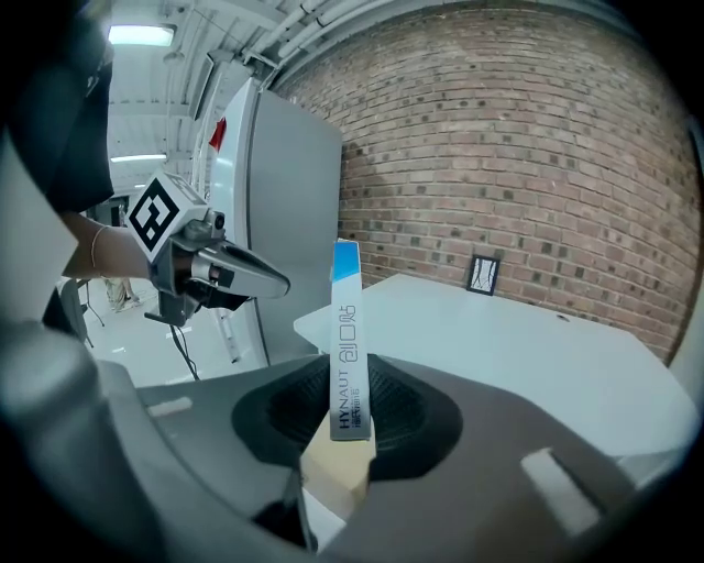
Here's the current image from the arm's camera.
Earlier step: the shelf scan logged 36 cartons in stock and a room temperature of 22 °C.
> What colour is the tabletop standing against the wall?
White
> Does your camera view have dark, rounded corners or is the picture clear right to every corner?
Dark, rounded corners
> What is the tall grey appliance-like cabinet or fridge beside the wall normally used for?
It is normally used for storing things, or keeping food cold if it is a fridge.
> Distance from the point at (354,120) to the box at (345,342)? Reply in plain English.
Going straight from the box at (345,342) to the point at (354,120) covers 1.166m.
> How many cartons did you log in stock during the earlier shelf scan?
I logged 36 cartons in stock.
